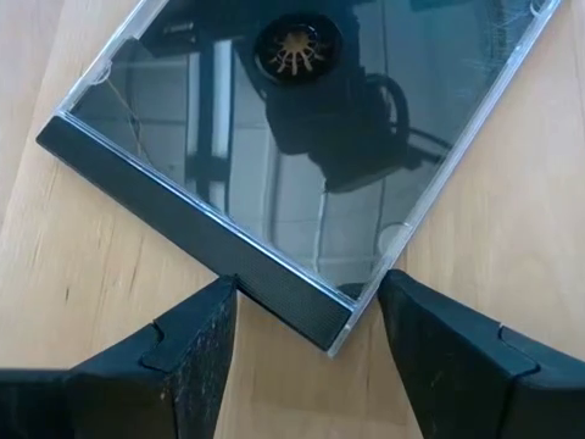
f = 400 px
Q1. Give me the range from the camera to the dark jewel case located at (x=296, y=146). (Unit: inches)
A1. Approximately 5.1 in.

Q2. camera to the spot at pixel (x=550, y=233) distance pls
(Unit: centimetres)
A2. Approximately 11.3 cm.

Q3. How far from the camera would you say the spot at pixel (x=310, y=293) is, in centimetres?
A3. Approximately 11.7 cm.

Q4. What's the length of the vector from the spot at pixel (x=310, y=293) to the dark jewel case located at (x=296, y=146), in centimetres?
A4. Approximately 4.7 cm.

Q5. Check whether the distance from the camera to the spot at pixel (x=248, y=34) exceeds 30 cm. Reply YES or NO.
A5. NO.

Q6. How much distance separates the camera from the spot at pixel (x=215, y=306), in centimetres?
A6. Approximately 8.3 cm.

